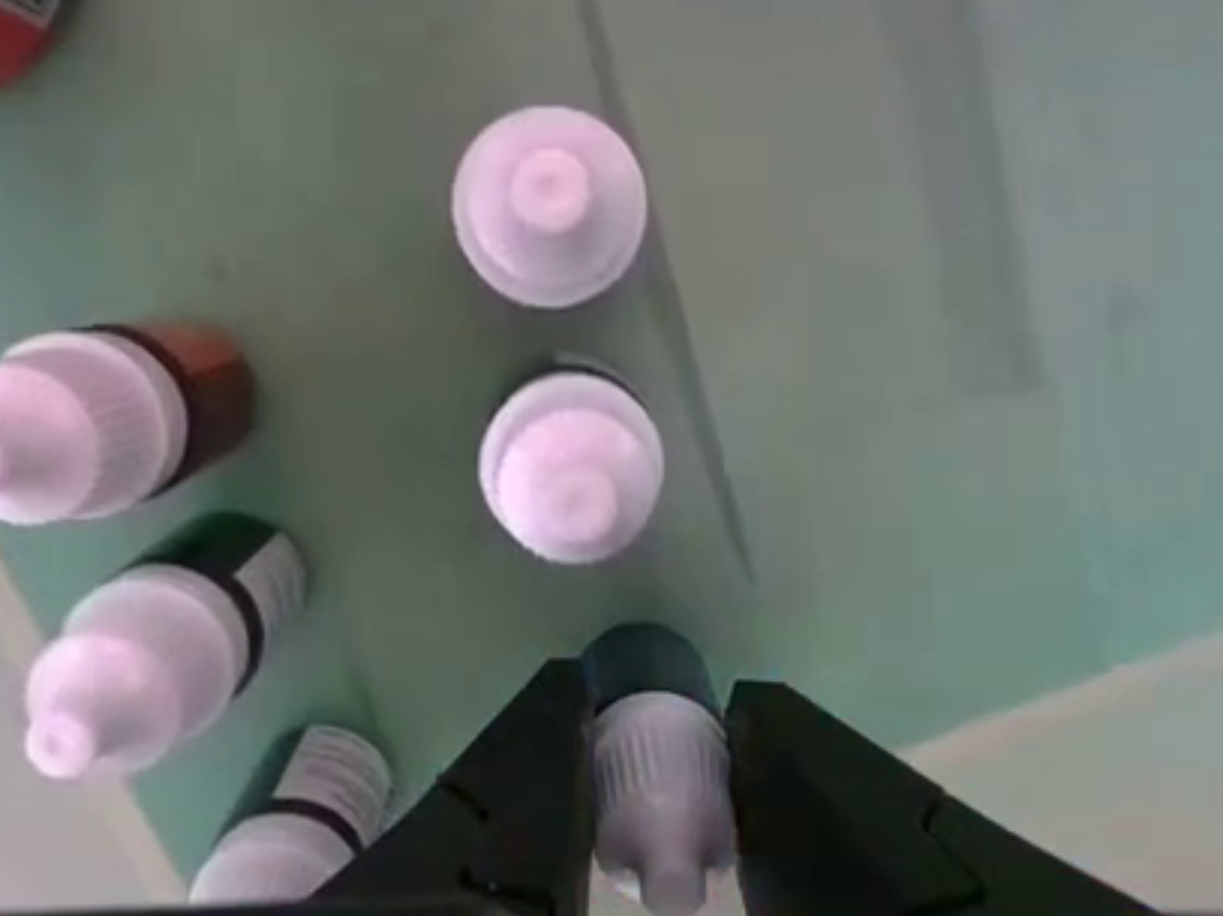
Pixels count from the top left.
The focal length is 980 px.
(1) Determine whether the small white-capped bottle at (x=148, y=662) is narrower than 30mm.
a: Yes
b: No
Solution: a: Yes
(2) Estimate the distance that separates the small white-capped bottle at (x=148, y=662) and the small whitish bottle at (x=665, y=842).
a: 31mm
b: 12mm
c: 19mm
d: 50mm
Solution: d: 50mm
(3) Guess how far the small white-capped bottle at (x=148, y=662) is from the lens.
a: 23mm
b: 45mm
c: 171mm
d: 88mm
Solution: d: 88mm
